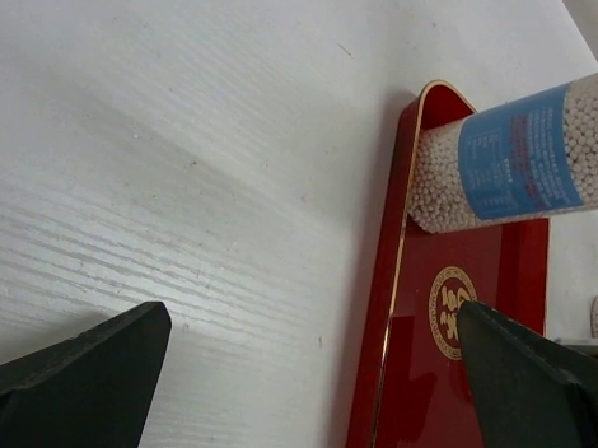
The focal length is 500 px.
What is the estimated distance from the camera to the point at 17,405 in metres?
0.081

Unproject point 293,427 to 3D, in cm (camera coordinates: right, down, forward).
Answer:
(-0.2, 8.4, 20.0)

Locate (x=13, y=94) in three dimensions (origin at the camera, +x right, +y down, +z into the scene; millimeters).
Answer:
(-84, -38, 153)

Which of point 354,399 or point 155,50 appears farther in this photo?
point 354,399

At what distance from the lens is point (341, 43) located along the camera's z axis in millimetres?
260

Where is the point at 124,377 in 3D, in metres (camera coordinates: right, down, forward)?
(-0.042, 0.037, 0.120)

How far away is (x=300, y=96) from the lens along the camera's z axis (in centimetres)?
23.4

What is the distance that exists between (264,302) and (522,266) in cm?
23.1

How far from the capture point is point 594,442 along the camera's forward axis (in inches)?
2.73

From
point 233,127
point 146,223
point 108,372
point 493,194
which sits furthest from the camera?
point 493,194

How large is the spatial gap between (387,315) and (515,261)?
175 mm

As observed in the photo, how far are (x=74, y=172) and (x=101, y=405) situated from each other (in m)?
0.081

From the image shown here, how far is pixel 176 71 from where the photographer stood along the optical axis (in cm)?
19.2

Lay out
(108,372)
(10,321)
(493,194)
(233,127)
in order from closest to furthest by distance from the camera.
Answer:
(108,372) < (10,321) < (233,127) < (493,194)

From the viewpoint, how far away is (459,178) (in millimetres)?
237

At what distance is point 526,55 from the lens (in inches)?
16.72

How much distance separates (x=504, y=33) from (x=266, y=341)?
337 millimetres

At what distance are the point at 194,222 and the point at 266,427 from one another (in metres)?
0.085

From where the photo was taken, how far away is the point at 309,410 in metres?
0.207

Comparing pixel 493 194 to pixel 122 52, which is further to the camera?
pixel 493 194

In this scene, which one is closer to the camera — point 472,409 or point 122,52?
point 122,52

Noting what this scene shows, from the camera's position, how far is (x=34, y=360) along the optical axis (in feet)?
0.321

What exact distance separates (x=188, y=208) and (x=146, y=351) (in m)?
0.064
